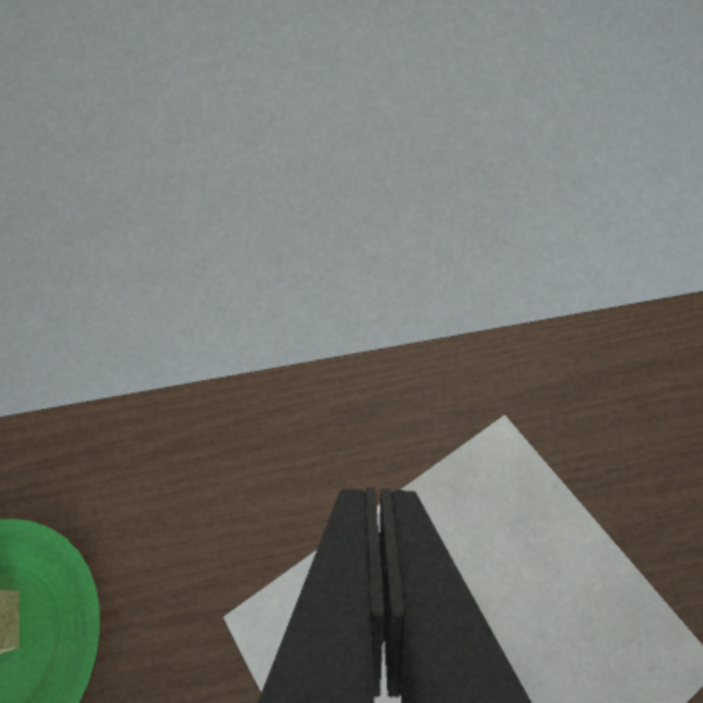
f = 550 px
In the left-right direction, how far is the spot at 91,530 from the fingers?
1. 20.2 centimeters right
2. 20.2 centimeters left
2
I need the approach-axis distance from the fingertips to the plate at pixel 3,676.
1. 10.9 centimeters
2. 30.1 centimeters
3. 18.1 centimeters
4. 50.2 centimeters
3
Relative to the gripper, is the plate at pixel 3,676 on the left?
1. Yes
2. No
1
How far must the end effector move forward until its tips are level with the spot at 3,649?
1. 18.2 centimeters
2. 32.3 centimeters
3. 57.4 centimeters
1
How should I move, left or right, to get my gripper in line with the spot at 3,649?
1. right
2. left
2
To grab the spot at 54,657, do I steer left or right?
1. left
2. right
1
